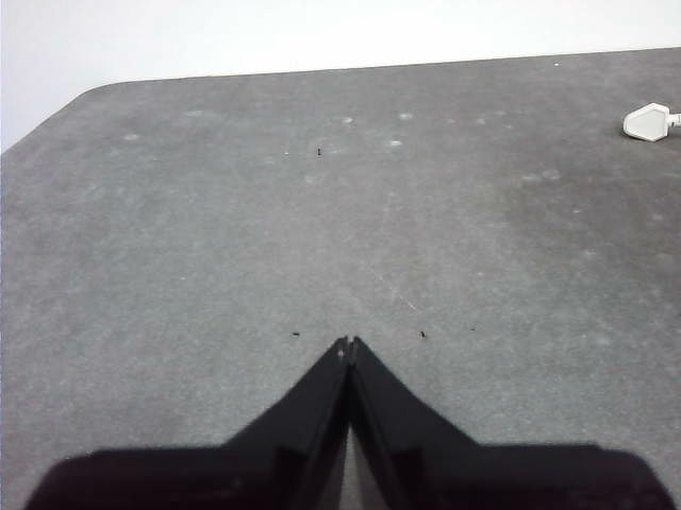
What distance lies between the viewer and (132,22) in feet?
2.190

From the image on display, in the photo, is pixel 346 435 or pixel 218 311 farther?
pixel 218 311

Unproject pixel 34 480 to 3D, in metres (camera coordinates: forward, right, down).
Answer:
(0.210, -0.137, 0.099)

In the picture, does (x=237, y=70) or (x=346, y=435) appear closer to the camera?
(x=346, y=435)

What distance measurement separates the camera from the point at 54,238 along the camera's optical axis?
1.210ft

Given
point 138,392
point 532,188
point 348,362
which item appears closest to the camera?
point 348,362

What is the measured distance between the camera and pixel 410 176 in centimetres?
41.5

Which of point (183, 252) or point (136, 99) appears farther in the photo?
point (136, 99)

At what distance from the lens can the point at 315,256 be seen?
0.330 metres

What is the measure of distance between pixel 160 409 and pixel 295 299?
3.80 inches

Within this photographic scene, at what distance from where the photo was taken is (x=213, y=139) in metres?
0.509

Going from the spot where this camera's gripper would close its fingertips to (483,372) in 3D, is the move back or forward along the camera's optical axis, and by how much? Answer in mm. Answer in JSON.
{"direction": "forward", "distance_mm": 109}

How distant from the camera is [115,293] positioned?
311 millimetres

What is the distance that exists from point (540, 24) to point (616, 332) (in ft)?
1.835

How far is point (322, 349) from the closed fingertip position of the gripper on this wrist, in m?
0.132

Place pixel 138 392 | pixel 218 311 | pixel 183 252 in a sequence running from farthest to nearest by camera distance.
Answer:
1. pixel 183 252
2. pixel 218 311
3. pixel 138 392

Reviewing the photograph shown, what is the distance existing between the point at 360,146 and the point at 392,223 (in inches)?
5.75

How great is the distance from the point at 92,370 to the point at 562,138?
43.1 cm

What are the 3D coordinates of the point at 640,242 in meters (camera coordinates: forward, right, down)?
(0.322, 0.193, -0.008)

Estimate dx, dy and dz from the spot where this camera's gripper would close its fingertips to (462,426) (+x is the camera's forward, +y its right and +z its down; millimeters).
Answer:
(85, 51, 50)

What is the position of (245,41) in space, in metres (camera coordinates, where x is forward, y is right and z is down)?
(0.681, -0.145, -0.300)

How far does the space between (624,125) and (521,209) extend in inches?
7.01

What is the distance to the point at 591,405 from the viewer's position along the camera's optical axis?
224 mm

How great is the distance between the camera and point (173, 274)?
12.72 inches

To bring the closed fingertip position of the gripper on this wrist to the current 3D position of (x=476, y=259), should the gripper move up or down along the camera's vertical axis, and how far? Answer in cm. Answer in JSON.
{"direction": "up", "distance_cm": 2.4}

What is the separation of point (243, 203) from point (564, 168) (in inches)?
10.70

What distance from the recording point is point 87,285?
1.050 ft
